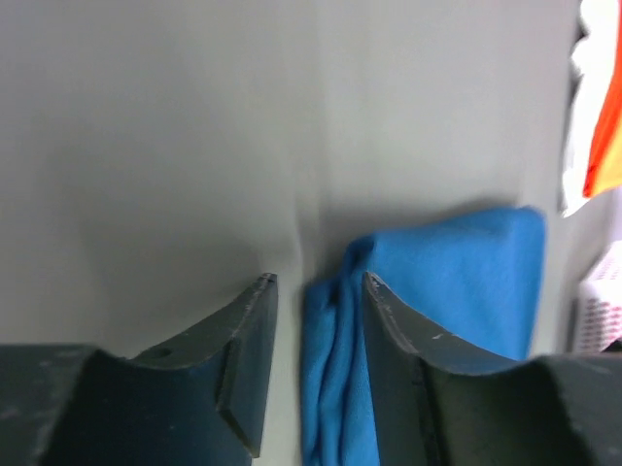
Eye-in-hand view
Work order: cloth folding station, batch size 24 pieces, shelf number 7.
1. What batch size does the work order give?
The work order gives a batch size of 24 pieces.
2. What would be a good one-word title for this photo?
Gripper
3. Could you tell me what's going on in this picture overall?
A dark two-fingered gripper is poised over a plain grey surface, with a folded piece of blue fabric by its fingertips. Part of something white and orange shows in the upper right corner, and a pale object sits at the right edge. The view is slightly blurry.
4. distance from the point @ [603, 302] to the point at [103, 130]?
Approximately 58.6 centimetres.
